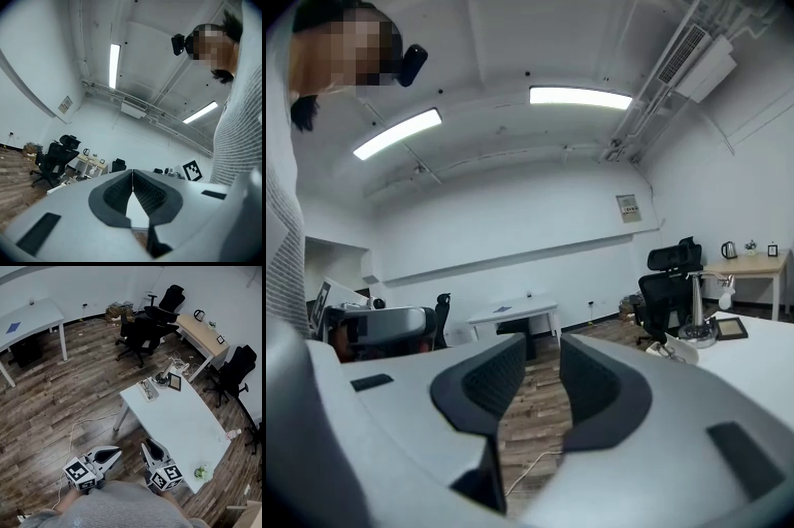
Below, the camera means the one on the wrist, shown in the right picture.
<question>Judging from the image, how far is pixel (512, 158) from pixel (509, 174)?
1. 30 centimetres 2. 20 centimetres</question>
<answer>1</answer>
<question>Let me know the depth of pixel (509, 174).
1. 257 centimetres 2. 364 centimetres</question>
<answer>1</answer>
<question>Roughly how far is pixel (558, 214) from pixel (644, 136) in the actual scene?
1. 242 centimetres 2. 60 centimetres 3. 152 centimetres 4. 95 centimetres</question>
<answer>1</answer>
<question>So how far away from us is pixel (542, 226) in this picture?
1. 252 centimetres 2. 1207 centimetres 3. 2643 centimetres 4. 552 centimetres</question>
<answer>1</answer>
<question>Could you estimate how far pixel (644, 136) is from the camera?
1. 429 centimetres 2. 904 centimetres 3. 203 centimetres 4. 1906 centimetres</question>
<answer>3</answer>
<question>How far is pixel (539, 238) from where the picture was taken?
1. 251 centimetres 2. 152 centimetres</question>
<answer>1</answer>
<question>Depth estimate for pixel (520, 197), please.
1. 255 centimetres 2. 528 centimetres 3. 1095 centimetres</question>
<answer>1</answer>
